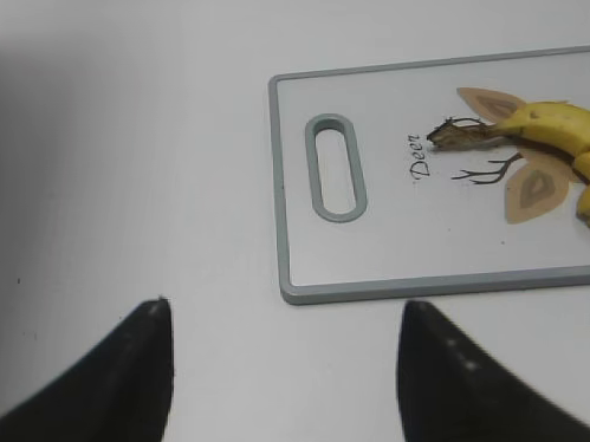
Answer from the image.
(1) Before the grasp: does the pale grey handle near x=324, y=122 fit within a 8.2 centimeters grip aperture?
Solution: yes
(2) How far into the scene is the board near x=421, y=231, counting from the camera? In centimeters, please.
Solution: I'd say 40 centimeters.
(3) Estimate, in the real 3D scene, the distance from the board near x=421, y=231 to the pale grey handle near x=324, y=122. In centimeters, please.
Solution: About 13 centimeters apart.
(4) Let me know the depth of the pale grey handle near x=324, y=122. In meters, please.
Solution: Somewhere near 0.48 meters.
